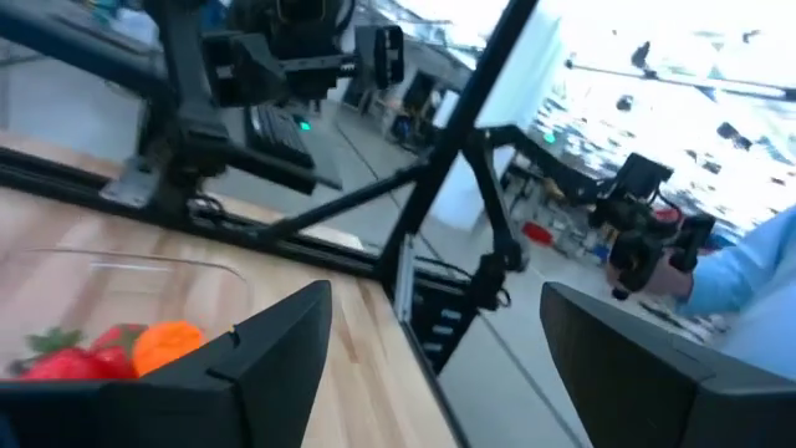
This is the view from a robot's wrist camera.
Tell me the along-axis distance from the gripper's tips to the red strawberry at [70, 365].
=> It's 13.0 centimeters.
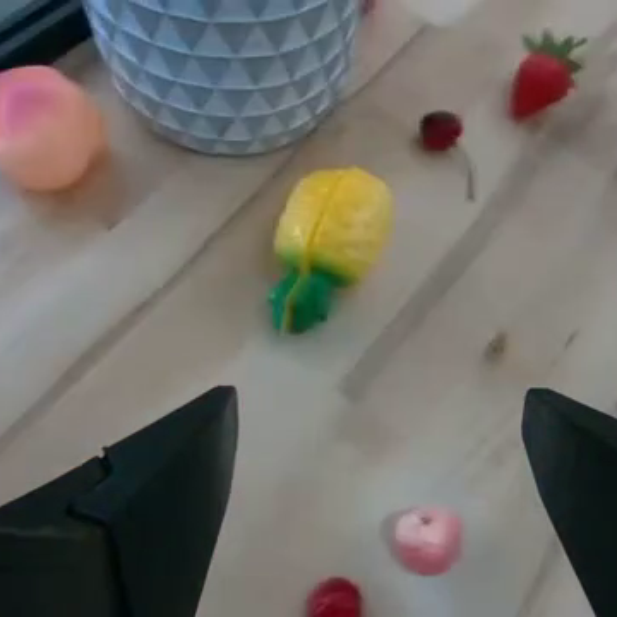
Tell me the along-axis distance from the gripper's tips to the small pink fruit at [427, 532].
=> It's 8.0 centimeters.
